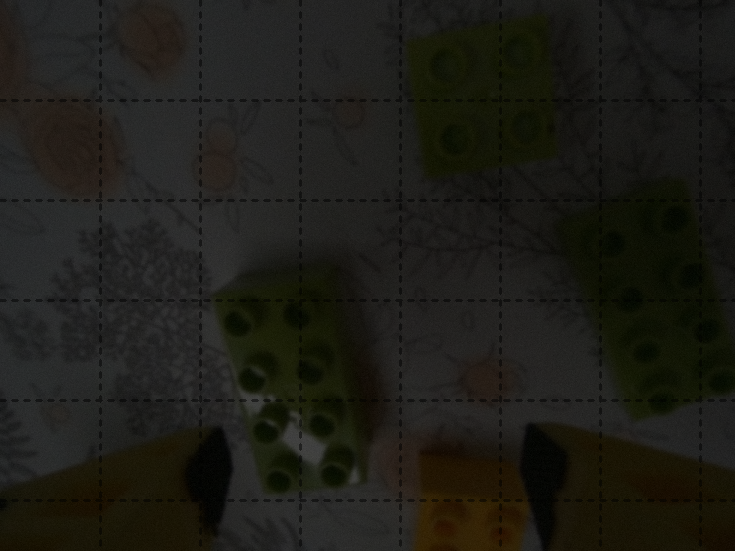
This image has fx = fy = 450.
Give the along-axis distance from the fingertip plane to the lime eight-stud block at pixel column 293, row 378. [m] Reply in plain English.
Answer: Only counting the approach direction, the lime eight-stud block at pixel column 293, row 378 is forward of the fingertip plane by 0.029 meters.
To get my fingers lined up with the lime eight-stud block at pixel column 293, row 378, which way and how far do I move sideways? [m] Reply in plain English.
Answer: The left/right gap between the gripper fingers and the lime eight-stud block at pixel column 293, row 378 measures 0.022 meters left.
